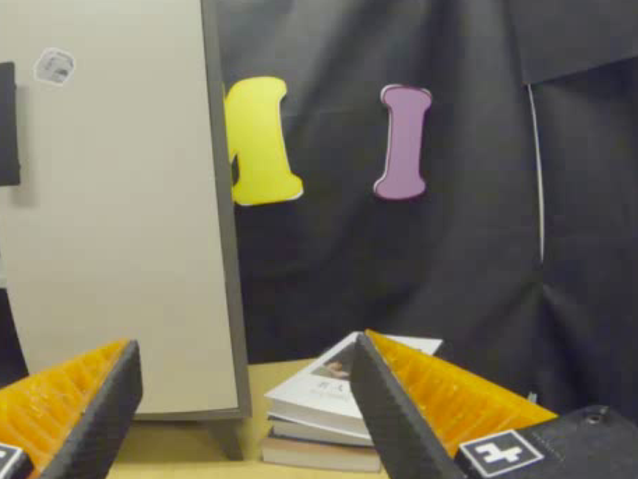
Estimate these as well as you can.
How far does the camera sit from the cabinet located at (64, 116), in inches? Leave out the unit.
15.9
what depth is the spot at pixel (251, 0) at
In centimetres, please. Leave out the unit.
87.7
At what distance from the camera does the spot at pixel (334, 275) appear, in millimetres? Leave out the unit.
1053
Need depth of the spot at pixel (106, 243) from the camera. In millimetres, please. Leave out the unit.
450
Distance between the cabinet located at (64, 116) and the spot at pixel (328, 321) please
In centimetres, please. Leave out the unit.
83.3
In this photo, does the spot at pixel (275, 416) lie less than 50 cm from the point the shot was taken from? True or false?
False.
